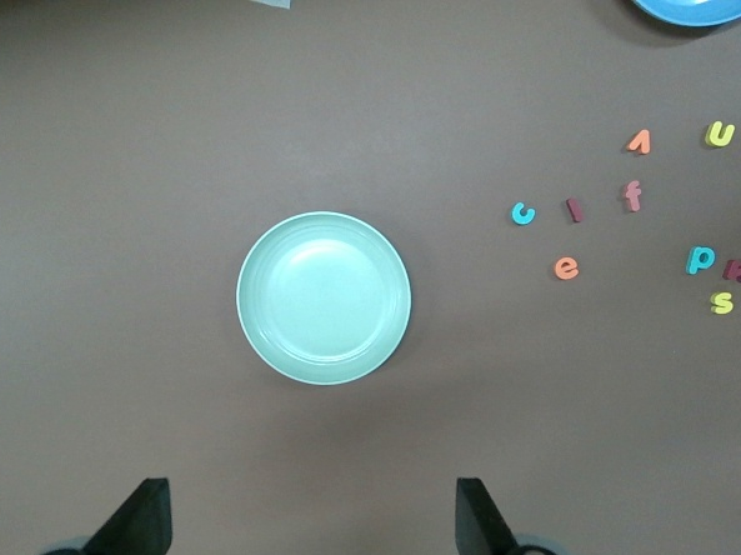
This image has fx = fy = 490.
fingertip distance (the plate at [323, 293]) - 410 mm.
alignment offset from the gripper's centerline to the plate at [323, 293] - Left by 16 mm, then up by 41 mm.
